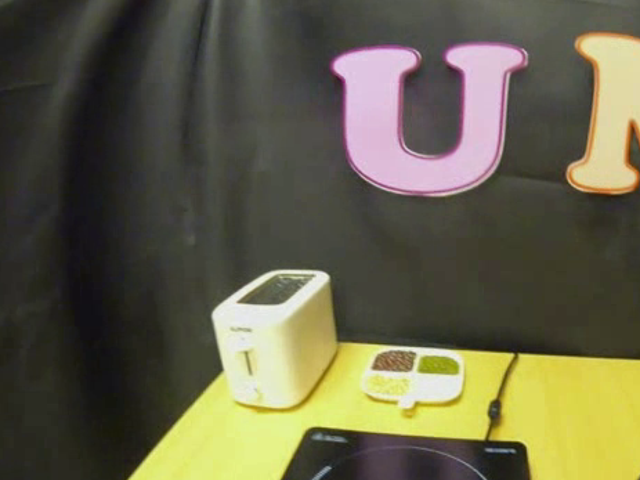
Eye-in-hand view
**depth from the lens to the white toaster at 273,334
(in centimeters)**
58.2 centimeters

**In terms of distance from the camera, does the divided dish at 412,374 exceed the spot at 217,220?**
nope

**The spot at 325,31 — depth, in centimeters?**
69.9 centimeters

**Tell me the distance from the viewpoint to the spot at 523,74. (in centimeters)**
58.2 centimeters

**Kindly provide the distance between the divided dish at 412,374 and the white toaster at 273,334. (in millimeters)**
242 millimeters

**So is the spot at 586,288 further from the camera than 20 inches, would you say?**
yep

